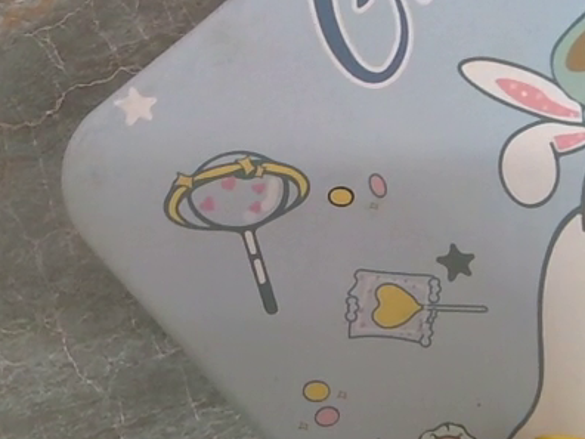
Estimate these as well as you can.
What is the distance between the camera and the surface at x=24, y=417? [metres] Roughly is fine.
0.15 metres from the camera.
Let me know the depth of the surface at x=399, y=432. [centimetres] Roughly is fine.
Looks like 9 centimetres.
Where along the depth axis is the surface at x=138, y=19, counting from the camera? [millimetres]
Around 167 millimetres.
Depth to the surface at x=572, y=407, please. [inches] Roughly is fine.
That's 4 inches.
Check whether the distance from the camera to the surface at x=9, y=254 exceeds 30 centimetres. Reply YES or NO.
NO
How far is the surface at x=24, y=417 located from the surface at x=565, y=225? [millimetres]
About 137 millimetres, straight-line.
